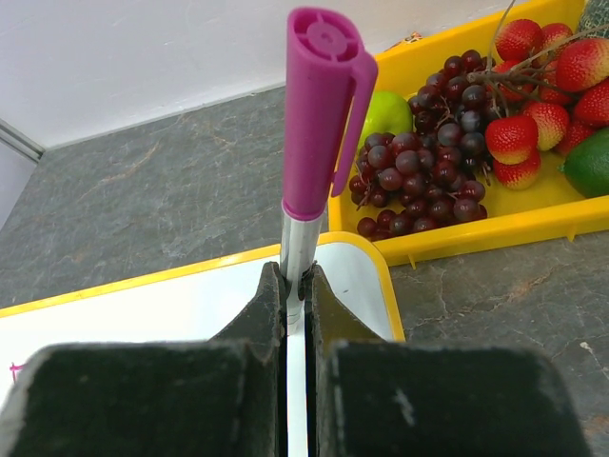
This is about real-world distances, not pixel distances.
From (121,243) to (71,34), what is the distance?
33.1cm

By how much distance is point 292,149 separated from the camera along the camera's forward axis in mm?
73

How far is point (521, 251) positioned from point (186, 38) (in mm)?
522

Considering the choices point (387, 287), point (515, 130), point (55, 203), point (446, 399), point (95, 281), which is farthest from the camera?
point (55, 203)

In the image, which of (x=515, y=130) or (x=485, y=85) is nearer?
(x=515, y=130)

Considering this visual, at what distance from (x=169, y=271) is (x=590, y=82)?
341mm

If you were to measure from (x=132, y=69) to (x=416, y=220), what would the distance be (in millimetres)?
530

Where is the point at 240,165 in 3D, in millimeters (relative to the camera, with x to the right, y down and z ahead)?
(-86, -88, 513)

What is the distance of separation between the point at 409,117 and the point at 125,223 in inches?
16.72

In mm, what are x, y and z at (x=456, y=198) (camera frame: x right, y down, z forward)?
(135, -27, 325)

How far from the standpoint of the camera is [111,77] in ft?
2.04

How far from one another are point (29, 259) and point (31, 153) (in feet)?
1.07

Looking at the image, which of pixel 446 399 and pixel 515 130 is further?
pixel 515 130

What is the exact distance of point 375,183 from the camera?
0.35 metres

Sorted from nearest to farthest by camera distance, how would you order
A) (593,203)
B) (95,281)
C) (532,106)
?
(593,203)
(532,106)
(95,281)

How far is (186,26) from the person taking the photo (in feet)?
1.73

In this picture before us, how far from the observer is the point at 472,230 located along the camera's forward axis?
0.910ft

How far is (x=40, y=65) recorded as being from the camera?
0.62m

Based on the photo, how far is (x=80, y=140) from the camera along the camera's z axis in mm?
743

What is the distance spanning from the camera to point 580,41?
0.29 meters

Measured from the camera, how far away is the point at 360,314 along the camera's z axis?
0.604 feet

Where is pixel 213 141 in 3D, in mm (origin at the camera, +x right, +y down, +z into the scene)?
(-135, -133, 563)

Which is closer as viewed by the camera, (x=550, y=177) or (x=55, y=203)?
(x=550, y=177)
